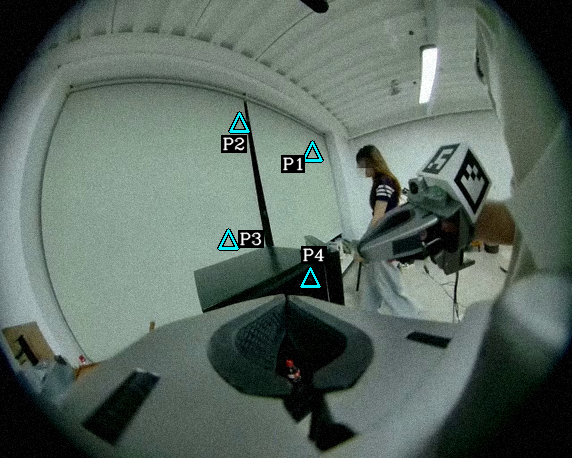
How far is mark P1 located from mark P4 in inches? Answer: 85.9 inches
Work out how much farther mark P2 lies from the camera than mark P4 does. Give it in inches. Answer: 27.1 inches
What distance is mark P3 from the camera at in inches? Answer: 41.8 inches
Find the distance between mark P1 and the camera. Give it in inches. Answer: 80.6 inches
